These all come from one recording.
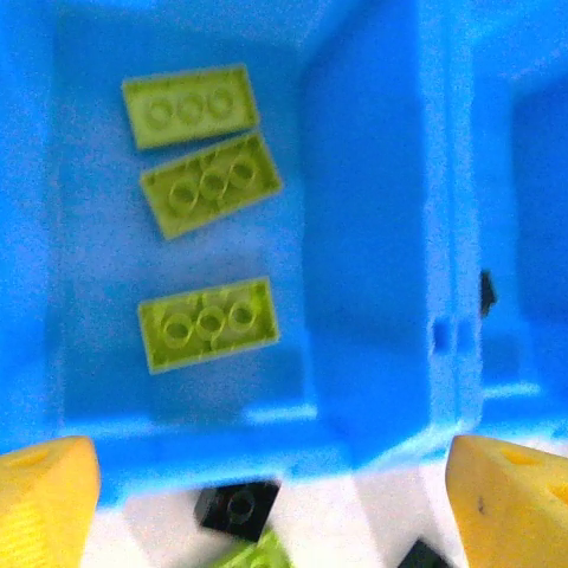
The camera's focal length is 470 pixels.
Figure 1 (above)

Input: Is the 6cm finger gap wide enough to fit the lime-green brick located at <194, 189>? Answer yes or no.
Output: yes
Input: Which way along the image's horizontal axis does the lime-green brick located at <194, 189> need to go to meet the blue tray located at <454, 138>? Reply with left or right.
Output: right
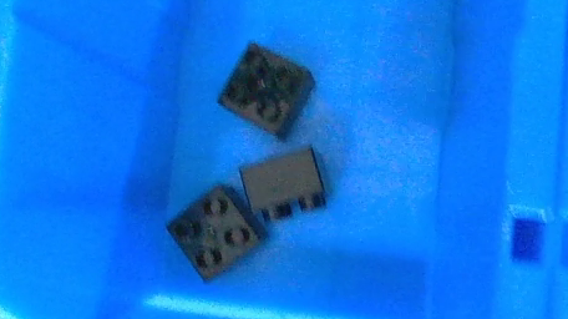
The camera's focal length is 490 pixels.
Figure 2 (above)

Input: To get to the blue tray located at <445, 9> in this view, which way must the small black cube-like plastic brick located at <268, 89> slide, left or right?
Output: right
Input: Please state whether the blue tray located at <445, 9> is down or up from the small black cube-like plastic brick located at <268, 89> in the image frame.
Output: up
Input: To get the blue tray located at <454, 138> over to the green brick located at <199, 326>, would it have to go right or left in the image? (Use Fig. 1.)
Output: left
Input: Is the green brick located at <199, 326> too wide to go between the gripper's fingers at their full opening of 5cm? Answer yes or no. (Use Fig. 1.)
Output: no
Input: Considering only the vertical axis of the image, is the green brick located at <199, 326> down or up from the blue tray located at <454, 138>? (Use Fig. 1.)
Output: down
